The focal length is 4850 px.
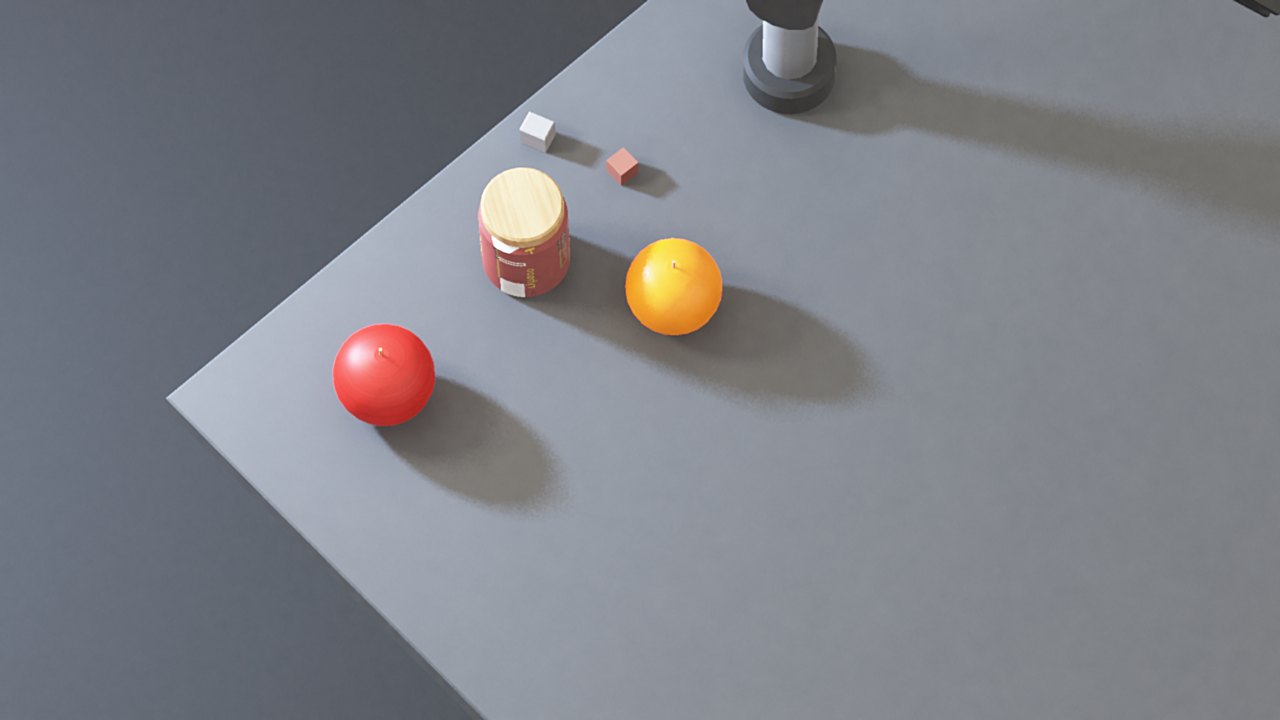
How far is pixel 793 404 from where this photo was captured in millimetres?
3906

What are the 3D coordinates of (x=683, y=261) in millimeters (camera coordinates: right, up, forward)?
(35, 79, 3882)

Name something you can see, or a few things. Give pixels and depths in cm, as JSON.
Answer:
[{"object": "block", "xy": [537, 132], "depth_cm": 398.7}, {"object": "jar", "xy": [524, 232], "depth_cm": 386.0}]

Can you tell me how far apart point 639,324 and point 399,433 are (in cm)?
21.6

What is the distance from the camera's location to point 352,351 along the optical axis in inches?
151.70

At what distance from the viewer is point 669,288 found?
3875mm

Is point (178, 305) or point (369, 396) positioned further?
point (178, 305)

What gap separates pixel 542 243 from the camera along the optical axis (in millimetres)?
3873

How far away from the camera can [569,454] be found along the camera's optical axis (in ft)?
12.759

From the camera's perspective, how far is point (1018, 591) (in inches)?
150.95

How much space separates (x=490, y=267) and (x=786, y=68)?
0.297 meters

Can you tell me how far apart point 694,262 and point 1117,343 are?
0.352 metres

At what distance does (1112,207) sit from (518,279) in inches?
19.45

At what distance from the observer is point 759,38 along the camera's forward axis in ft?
13.156

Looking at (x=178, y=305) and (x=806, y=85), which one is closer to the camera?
(x=806, y=85)

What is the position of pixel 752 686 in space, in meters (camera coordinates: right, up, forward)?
(0.088, -0.256, 3.802)

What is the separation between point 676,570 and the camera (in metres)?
3.845
